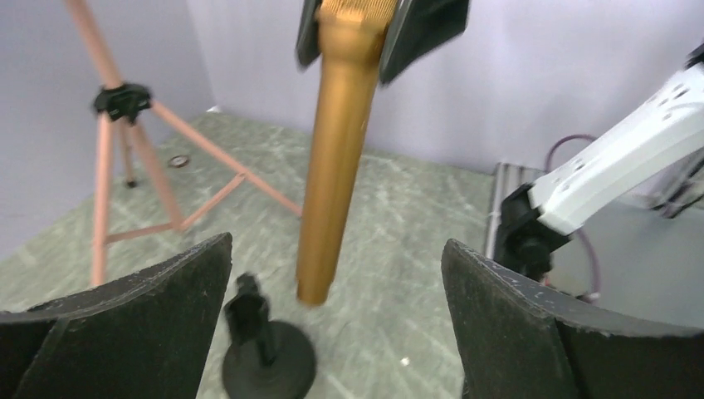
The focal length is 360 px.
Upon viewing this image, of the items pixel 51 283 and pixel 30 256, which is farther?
pixel 30 256

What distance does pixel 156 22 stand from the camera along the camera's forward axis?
0.71m

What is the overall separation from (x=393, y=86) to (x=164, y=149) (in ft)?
1.66

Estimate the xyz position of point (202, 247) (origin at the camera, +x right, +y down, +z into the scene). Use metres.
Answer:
(-0.051, 0.016, 0.123)

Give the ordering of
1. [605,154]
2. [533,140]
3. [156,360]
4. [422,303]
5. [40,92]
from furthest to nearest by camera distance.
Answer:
[533,140], [40,92], [422,303], [605,154], [156,360]

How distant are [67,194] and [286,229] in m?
0.40

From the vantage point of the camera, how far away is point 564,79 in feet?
2.00

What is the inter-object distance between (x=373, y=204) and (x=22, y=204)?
1.892 ft

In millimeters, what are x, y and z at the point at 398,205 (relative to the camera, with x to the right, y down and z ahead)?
(86, 7, 658)

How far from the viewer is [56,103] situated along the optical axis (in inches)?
22.85

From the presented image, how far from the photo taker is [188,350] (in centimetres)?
10.9

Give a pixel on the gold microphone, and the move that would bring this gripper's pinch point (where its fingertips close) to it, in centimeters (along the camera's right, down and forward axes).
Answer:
[339,150], offset (-0.1, -4.9, 7.1)

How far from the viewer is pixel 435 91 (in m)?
0.70

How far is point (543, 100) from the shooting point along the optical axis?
25.34 inches

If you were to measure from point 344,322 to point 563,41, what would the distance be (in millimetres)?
558

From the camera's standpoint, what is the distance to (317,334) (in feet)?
1.56

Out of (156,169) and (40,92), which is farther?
(40,92)

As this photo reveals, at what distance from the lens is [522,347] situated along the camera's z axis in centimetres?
8.0

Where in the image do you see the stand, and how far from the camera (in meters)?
(263, 353), 0.400 meters
